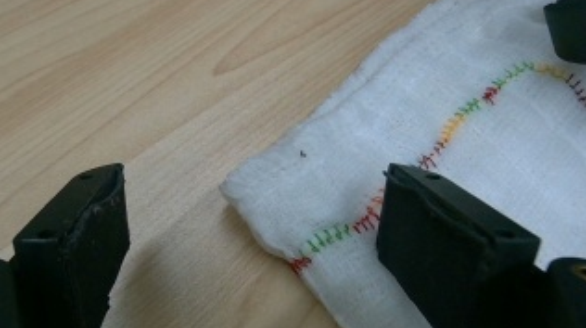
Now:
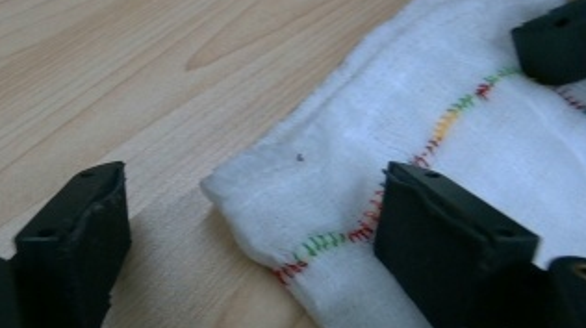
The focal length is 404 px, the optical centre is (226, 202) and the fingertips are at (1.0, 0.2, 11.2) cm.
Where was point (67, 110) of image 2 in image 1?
[107, 111]
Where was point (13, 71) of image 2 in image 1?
[58, 76]
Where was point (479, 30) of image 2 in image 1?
[485, 34]
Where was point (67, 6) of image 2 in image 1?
[106, 16]
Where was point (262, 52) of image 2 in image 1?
[284, 58]
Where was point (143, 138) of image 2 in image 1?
[175, 137]
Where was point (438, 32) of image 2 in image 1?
[447, 38]
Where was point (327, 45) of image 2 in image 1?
[345, 50]
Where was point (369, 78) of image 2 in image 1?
[381, 83]
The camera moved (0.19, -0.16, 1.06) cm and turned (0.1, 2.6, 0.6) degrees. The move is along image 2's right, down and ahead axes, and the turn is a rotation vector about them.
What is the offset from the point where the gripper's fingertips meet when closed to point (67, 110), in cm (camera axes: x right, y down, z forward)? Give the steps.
Same point in image 1: (107, 111)
Lens distortion: small
With the camera's turn undone = (107, 111) rotated by (-0.1, -2.6, -0.6) degrees = (86, 112)
Shift in x = 86 - 67 = 19 px
Pixels from centre = 86 - 226 = -140 px
Depth = (focal length × move right - pixels from centre × move ahead) / shift = (404 × 0.19 - (-140) × 1.06) / 19 = (76.76 - (-148.4)) / 19 = 225.16 / 19 = 11.9 cm
Right of the camera = (x - centre x) × depth / focal length = (67 - 226) × 11.9 / 404 = -4.7 cm
Down from the camera = (y - centre y) × depth / focal length = (110 - 202) × 11.9 / 404 = -2.7 cm
From the fingertips = (right, down, depth) - fingertips = (-4.7, -2.7, 11.9) - (1.0, 0.2, 11.2) = (-5.7, -2.9, 0.7) cm
Is that point where the fingertips would close? no
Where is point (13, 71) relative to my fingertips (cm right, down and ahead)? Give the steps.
Same point in image 1: (58, 76)
Lens distortion: small
With the camera's turn undone = (58, 76) rotated by (-0.1, -2.6, -0.6) degrees = (35, 76)
Shift in x = 35 - 13 = 22 px
Pixels from centre = 35 - 226 = -191 px
Depth = (focal length × move right - pixels from centre × move ahead) / shift = (404 × 0.19 - (-191) × 1.06) / 22 = (76.76 - (-202.46)) / 22 = 279.22 / 22 = 12.7 cm
Right of the camera = (x - centre x) × depth / focal length = (13 - 226) × 12.7 / 404 = -6.7 cm
Down from the camera = (y - centre y) × depth / focal length = (71 - 202) × 12.7 / 404 = -4.1 cm
From the fingertips = (right, down, depth) - fingertips = (-6.7, -4.1, 12.7) - (1.0, 0.2, 11.2) = (-7.7, -4.3, 1.5) cm
Is that point where the fingertips would close? no
